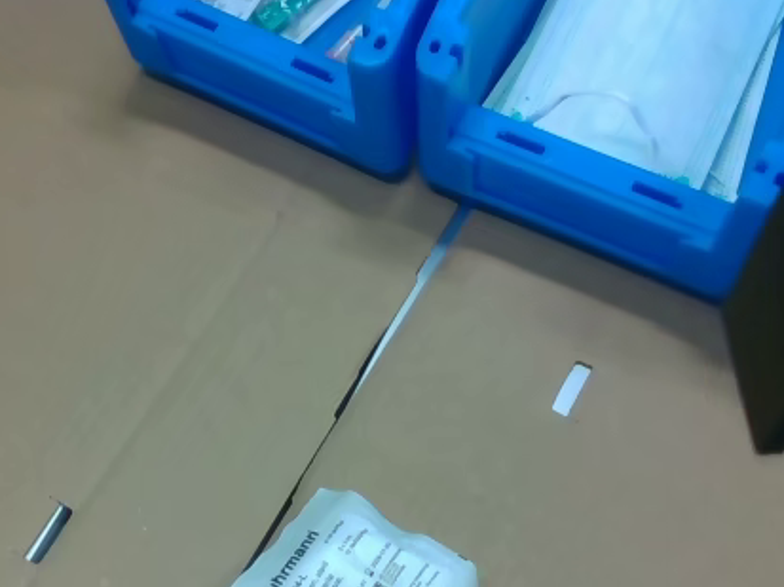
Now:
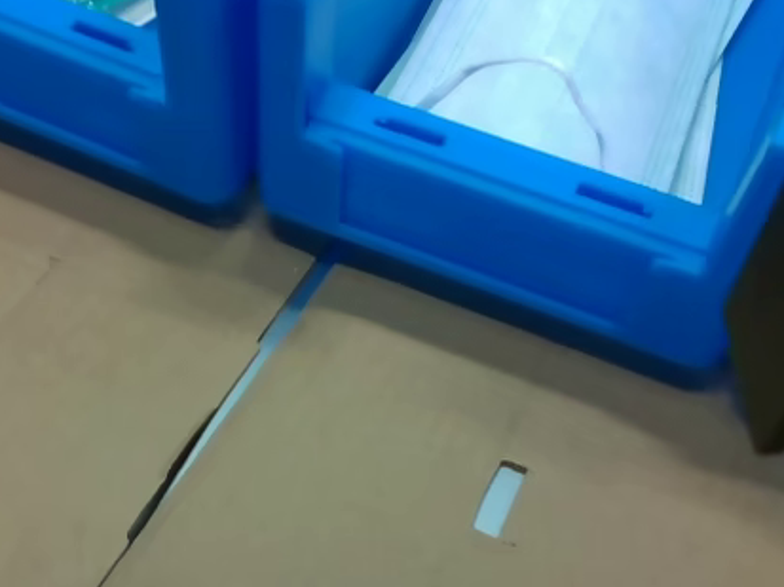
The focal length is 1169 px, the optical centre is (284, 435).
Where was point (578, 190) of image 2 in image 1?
[632, 188]
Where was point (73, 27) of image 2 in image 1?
[292, 63]
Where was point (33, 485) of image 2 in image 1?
[276, 381]
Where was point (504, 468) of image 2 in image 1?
[577, 365]
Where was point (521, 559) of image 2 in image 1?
[580, 430]
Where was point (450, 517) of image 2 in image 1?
[537, 402]
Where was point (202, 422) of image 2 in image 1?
[379, 335]
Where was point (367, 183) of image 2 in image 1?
[491, 172]
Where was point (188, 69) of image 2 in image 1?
[371, 108]
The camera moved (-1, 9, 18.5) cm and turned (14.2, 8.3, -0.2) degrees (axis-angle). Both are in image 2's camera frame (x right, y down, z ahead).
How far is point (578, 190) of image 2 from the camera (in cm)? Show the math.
Match in image 1: (632, 188)
Lens distortion: small
Without the rotation = (632, 188) rotated by (-14.2, -8.3, 0.2) degrees = (449, 486)
Disparity in y = 486 - 190 = 296 px
Pixels from centre = 486 - 435 = 51 px
Depth = (focal length × move down - pixels from centre × move ahead) / disparity = (1169 × 9 - 51 × 18.5) / 296 = (10521 - 943.5) / 296 = 9577.5 / 296 = 32.4 cm
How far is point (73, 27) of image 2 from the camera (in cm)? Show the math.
Match in image 1: (292, 63)
Lens distortion: small
Without the rotation = (292, 63) rotated by (-14.2, -8.3, 0.2) degrees = (125, 363)
Disparity in y = 363 - 27 = 336 px
Pixels from centre = 363 - 435 = -72 px
Depth = (focal length × move down - pixels from centre × move ahead) / disparity = (1169 × 9 - (-72) × 18.5) / 336 = (10521 - (-1332)) / 336 = 11853 / 336 = 35.3 cm
